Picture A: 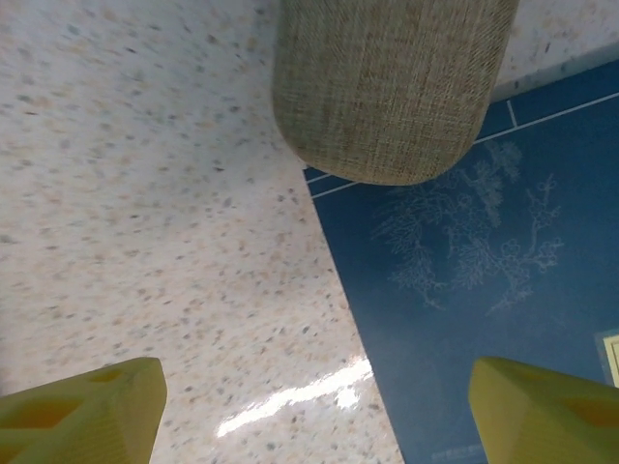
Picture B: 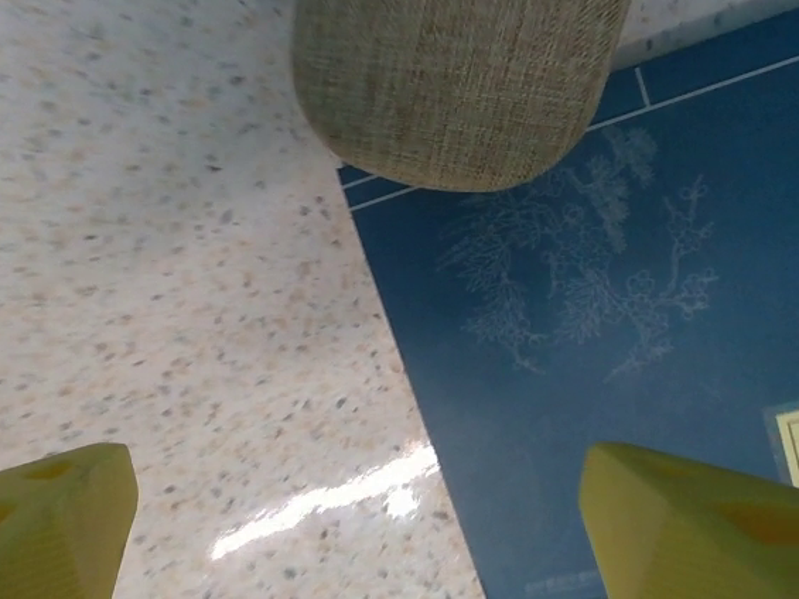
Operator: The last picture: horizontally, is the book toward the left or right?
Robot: right
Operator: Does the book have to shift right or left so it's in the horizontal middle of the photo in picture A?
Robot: left
